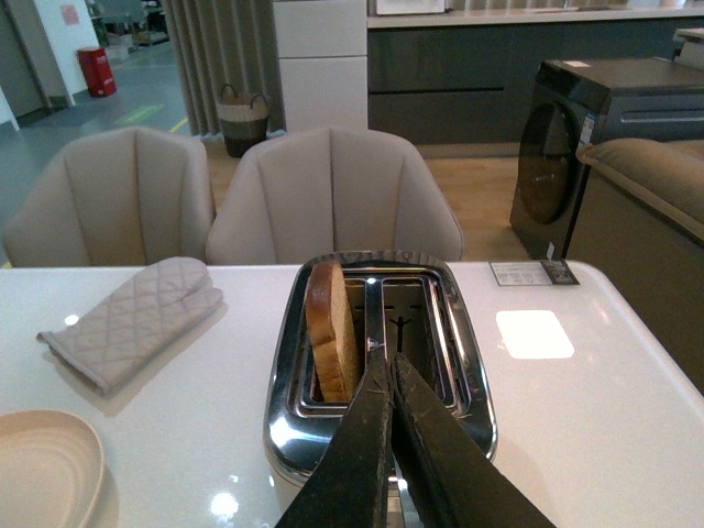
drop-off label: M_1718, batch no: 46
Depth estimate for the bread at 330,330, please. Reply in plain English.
Close to 11.9 in.
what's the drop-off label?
M_1718
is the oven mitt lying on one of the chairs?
No, it's on the table.
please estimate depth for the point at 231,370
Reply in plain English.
Close to 22.4 in.
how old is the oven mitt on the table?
Can't tell the mitt's age from a photo.
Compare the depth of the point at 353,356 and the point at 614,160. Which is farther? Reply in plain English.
Looks like the point at 614,160.
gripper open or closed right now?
Looks closed.
